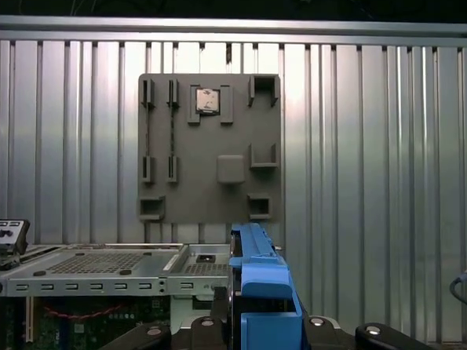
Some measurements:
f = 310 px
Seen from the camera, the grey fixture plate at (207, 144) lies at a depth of 45.4 cm.
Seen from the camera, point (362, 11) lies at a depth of 134.2 cm.
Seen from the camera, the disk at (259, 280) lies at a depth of 11.3 cm.
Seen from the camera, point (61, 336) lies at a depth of 42.9 cm.
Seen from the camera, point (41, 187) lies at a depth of 45.7 cm.
